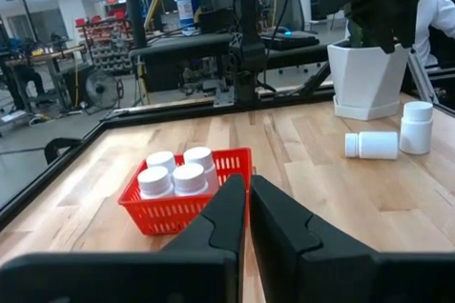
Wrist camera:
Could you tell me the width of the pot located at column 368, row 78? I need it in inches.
4.7 inches
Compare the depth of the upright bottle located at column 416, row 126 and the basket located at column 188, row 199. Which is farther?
The upright bottle
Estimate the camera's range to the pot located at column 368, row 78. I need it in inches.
21.6 inches
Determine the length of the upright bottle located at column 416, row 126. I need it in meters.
0.076 meters
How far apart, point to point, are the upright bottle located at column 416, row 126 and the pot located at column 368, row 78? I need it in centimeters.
14.7 centimeters
